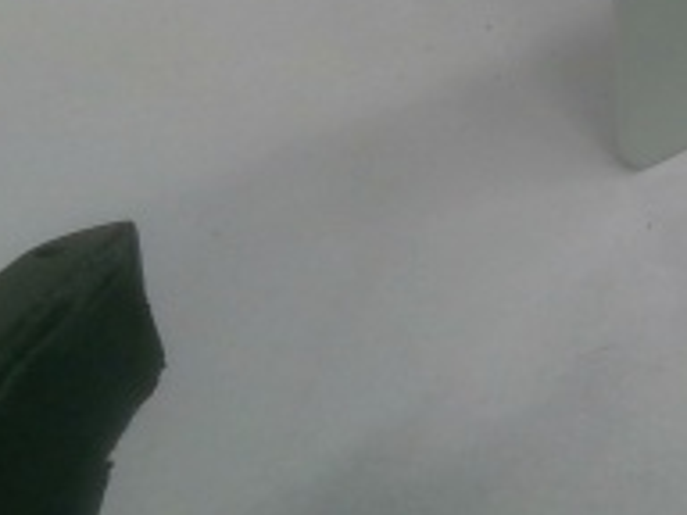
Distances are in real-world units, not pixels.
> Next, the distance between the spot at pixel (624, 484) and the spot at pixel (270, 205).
around 3.8 inches
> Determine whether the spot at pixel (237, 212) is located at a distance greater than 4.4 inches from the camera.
yes
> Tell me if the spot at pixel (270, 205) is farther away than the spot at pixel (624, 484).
yes
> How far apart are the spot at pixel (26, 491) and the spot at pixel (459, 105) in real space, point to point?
around 6.1 inches
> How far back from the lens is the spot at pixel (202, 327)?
around 6.4 inches
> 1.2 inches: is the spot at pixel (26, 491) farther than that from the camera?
yes
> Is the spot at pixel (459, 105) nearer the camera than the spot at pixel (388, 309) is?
no
